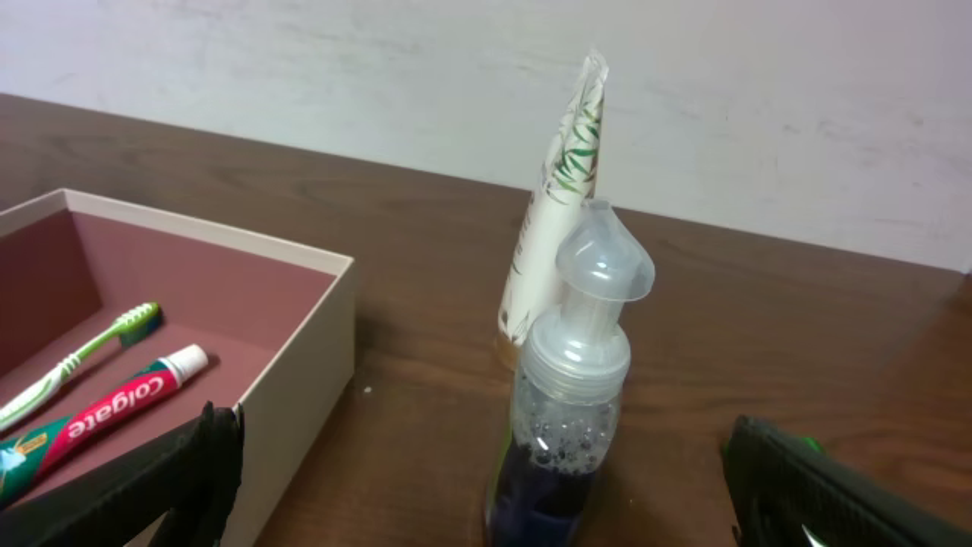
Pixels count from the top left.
Q1. Should someone push the toothbrush @ (x=140, y=319) leftward, as the camera sees it, to bring it within the gripper's reach?
A1. no

Q2. Cutting the print down the middle and keeping only the left piece, would you still have most of the toothbrush @ (x=140, y=319)?
A2. yes

Q3. If each half of the frame held a separate inventory, which half's inventory, right or left, would contain the red Colgate toothpaste tube @ (x=38, y=448)?
A3. left

